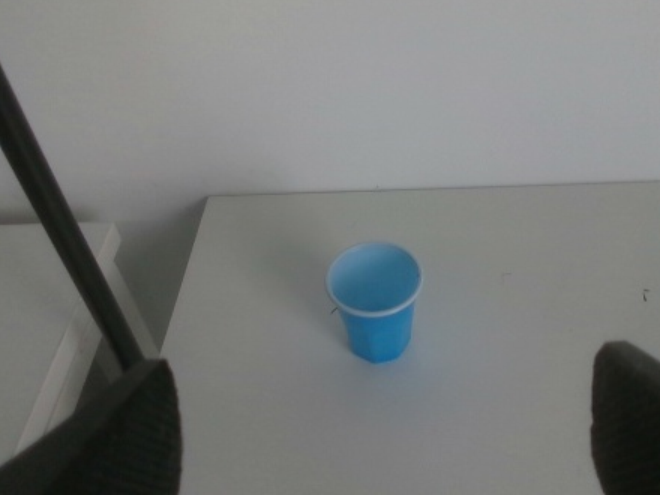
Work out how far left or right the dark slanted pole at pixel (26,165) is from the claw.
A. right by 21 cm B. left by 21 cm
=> B. left by 21 cm
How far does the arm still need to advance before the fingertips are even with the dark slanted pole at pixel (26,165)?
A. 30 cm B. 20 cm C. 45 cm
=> A. 30 cm
